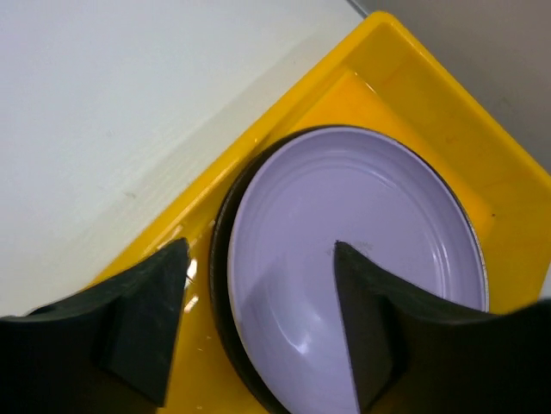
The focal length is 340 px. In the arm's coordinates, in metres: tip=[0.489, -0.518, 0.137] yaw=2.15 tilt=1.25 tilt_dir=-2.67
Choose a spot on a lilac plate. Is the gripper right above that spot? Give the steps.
Lilac plate: at (347, 185)
Spot straight below the gripper: (240, 269)
Offset right in the image ≈ 0.082 m
Offset up in the image ≈ 0.071 m
Image right, in the arm's axes = (cos(yaw), sin(yaw)) = (cos(2.15), sin(2.15)) = (-0.547, 0.837)
Image up, in the arm's axes = (-sin(yaw), cos(yaw)) = (-0.837, -0.547)
Move = offset right × image right + offset up × image up = 0.082 × (-0.547, 0.837) + 0.071 × (-0.837, -0.547) = (-0.104, 0.030) m
Goal = tip + move = (0.489, -0.518) + (-0.104, 0.030) = (0.385, -0.488) m
Length of the move = √((-0.104)² + 0.030²) = 0.108 m
Lined up (within 0.02 m)? 0.108 ≥ 0.02, so no
